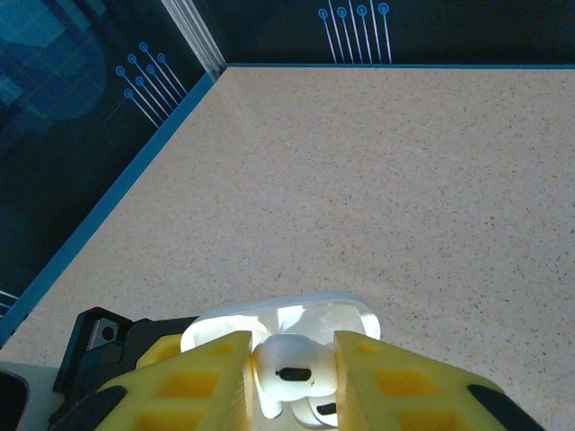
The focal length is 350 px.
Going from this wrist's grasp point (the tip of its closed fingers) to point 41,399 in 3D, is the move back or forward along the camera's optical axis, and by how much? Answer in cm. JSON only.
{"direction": "forward", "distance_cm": 3.3}

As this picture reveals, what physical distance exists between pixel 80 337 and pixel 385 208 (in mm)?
372

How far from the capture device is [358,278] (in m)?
0.408

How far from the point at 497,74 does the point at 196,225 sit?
1.640 feet

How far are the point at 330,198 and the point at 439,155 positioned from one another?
0.154m

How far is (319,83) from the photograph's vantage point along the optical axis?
2.117 ft

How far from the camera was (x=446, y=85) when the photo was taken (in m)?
0.526

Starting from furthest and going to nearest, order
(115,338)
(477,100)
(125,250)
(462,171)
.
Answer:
1. (125,250)
2. (477,100)
3. (462,171)
4. (115,338)

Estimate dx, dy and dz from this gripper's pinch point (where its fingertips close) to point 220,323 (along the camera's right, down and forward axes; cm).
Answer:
(-2.2, -0.3, 1.3)

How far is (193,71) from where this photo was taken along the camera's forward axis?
0.826 metres

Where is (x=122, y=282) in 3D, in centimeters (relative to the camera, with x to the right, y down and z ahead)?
(-25.9, 9.9, 54.6)

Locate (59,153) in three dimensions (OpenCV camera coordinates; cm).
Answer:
(-41.9, -11.9, 63.7)

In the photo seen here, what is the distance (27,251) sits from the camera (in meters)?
0.632

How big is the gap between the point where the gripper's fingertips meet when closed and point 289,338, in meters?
0.005

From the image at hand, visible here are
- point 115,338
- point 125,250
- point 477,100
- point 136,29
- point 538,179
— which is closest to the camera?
point 115,338

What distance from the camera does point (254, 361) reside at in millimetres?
88

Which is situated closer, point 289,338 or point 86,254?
point 289,338

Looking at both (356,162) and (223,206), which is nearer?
(356,162)

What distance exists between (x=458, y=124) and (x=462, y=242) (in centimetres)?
18.5

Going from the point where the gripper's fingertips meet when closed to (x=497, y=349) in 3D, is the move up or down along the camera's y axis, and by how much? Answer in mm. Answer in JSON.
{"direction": "down", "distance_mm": 86}

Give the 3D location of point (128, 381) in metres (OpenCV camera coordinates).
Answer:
(-0.030, 0.030, 0.065)

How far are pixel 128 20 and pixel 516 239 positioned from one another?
753 millimetres

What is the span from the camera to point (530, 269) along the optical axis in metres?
0.347

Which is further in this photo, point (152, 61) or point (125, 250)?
point (152, 61)

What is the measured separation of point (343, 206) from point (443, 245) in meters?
0.136

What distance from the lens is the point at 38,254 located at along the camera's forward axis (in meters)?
0.647

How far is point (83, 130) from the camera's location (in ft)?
2.165
